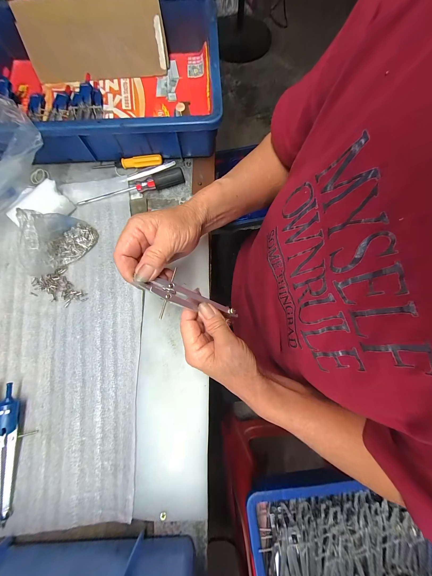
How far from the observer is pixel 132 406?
264 mm

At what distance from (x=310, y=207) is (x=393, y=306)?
0.099 m

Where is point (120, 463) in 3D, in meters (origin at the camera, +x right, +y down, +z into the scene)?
(-0.114, 0.210, 0.248)

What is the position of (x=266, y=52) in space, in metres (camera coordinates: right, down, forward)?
(0.353, -1.655, 1.457)

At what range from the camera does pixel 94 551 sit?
21.7cm

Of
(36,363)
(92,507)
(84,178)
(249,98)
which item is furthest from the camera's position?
(249,98)

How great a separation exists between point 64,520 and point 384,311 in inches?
15.49

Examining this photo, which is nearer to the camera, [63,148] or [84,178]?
[63,148]

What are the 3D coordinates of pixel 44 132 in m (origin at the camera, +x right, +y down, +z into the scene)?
(-0.244, -0.222, 0.295)

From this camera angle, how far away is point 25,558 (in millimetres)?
214

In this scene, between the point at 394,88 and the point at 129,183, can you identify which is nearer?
the point at 394,88

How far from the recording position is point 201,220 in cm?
22.7

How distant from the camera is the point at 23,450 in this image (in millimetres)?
254

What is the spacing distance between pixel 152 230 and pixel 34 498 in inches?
13.49

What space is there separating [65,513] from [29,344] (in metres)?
0.207

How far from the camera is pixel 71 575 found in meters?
0.189

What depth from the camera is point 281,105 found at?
0.790 ft

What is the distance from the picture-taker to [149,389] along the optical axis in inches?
10.57

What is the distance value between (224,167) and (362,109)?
3.909ft

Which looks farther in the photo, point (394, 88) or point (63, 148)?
point (63, 148)

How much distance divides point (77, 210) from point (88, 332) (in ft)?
0.654

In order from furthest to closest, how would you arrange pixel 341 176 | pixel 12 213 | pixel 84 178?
pixel 84 178, pixel 12 213, pixel 341 176

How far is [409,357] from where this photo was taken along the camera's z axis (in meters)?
0.129
